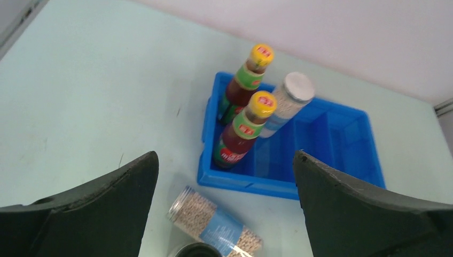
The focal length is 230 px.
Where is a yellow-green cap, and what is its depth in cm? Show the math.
Location: (263, 101)
Endpoints: (253, 94), (272, 113)
Size in the image = √((272 − 253)² + (113 − 94)²) = 27 px
True size ≈ 3.3 cm
Depth = focal length × true size ÷ size in the image = 230 × 3.3 ÷ 27 = 28.1 cm
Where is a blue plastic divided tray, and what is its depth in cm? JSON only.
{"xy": [327, 130], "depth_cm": 47.9}
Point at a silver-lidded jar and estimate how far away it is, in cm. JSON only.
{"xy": [293, 93], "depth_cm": 36.2}
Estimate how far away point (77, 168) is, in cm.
36.2
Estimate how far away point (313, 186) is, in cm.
11.3
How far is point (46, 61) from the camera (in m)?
0.42
